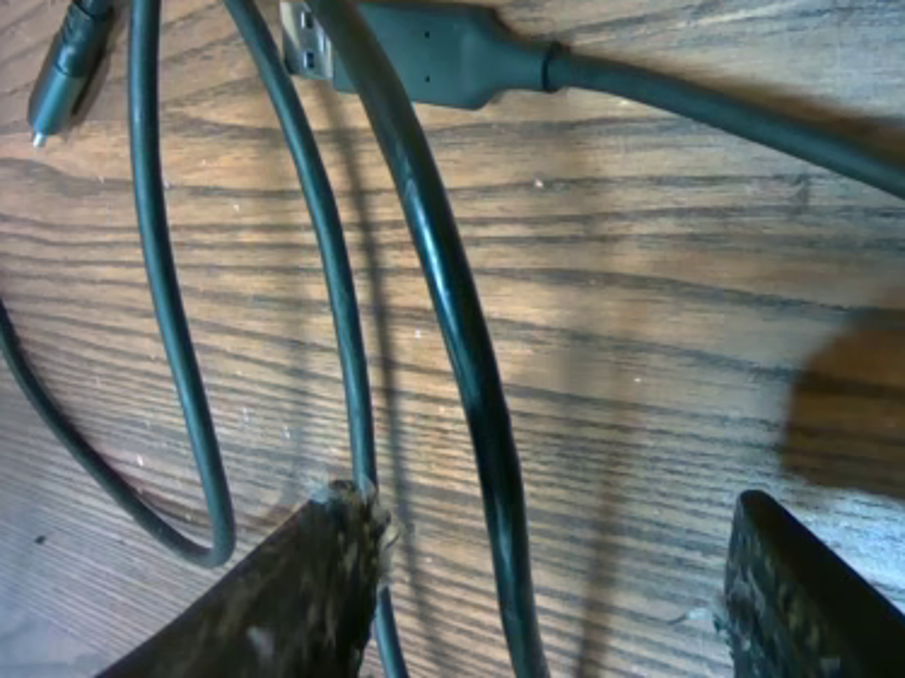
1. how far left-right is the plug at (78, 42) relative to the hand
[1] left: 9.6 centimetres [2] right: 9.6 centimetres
1
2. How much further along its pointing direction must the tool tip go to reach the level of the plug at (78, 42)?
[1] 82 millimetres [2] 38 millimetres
1
